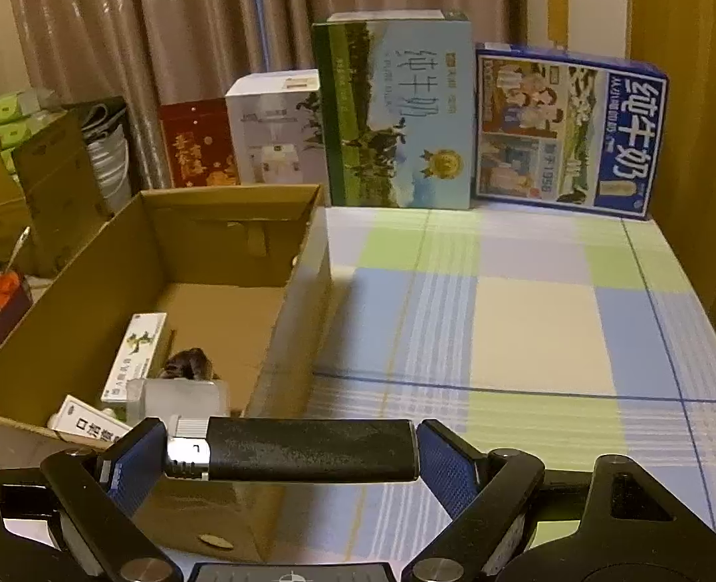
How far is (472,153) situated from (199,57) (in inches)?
49.03

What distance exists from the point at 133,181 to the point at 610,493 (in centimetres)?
188.9

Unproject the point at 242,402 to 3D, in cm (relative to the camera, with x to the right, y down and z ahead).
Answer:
(-10.2, 10.0, 43.3)

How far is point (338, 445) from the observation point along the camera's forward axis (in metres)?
0.130

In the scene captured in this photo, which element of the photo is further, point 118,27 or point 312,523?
point 118,27

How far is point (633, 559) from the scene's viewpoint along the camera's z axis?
5.6 cm

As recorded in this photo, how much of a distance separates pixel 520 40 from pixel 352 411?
54.36 inches

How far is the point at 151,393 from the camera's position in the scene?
39.6 cm

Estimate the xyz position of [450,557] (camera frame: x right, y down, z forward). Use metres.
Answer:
(0.014, 0.037, 0.062)

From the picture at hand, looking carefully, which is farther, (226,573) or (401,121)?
(401,121)

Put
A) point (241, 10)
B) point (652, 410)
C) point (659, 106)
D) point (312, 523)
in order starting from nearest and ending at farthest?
point (312, 523) → point (652, 410) → point (659, 106) → point (241, 10)

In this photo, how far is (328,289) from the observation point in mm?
532

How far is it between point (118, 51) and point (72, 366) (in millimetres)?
1480

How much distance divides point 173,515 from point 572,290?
1.566 ft

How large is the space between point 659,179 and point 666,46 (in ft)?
0.744

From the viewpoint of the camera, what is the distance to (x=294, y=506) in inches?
13.70

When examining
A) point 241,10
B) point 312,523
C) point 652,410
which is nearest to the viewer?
point 312,523

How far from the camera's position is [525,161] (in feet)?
2.201

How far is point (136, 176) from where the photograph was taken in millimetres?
1680

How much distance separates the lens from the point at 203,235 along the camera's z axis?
0.536 meters

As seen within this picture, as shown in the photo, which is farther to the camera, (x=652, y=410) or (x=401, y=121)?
(x=401, y=121)

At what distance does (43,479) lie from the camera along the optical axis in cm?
7.5

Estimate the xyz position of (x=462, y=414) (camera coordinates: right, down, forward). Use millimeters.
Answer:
(92, 105, 415)
